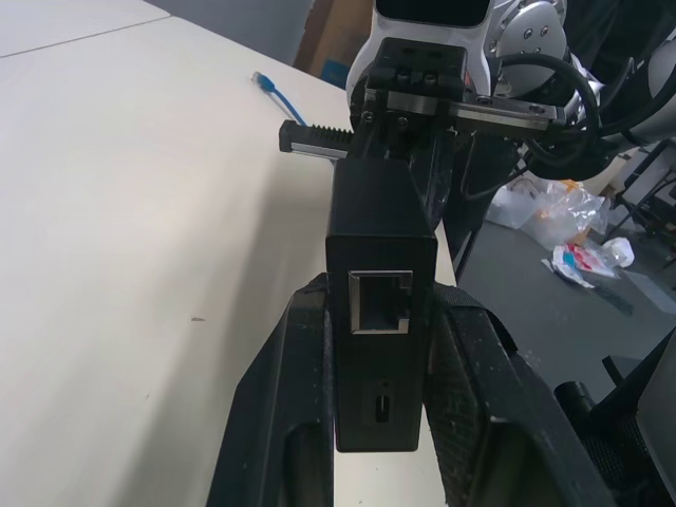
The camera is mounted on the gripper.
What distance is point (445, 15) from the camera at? 6.0 in.
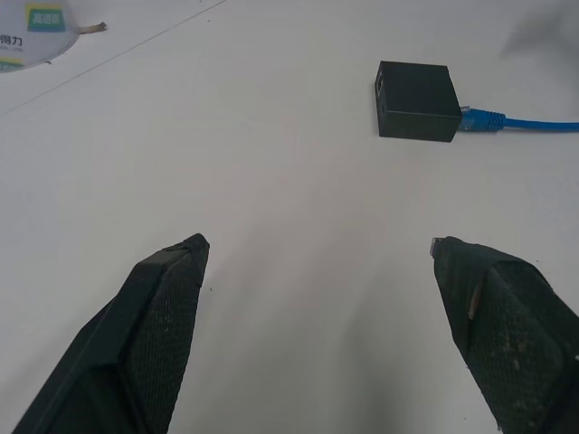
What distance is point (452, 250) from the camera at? 3.5 in.
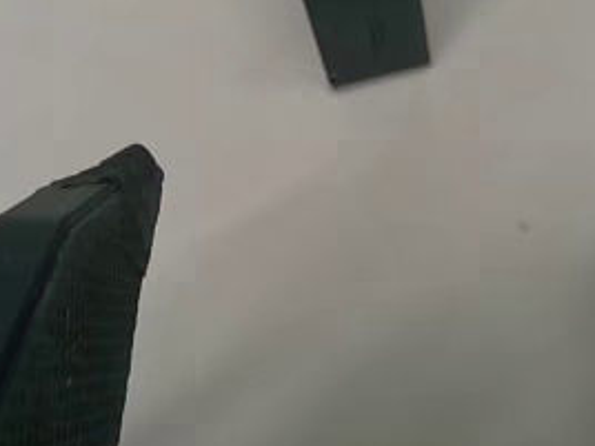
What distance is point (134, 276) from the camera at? 3.8 in.
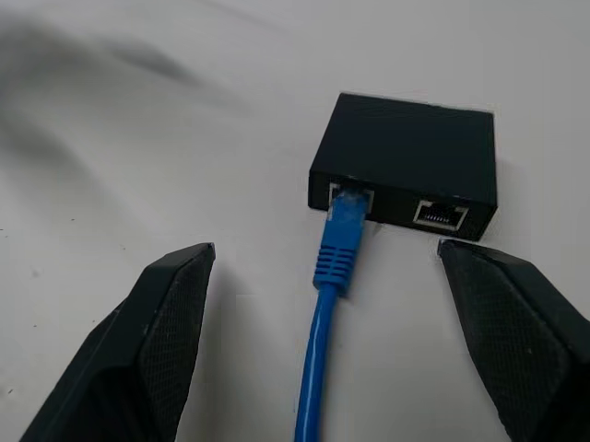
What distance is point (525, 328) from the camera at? 2.5 in.
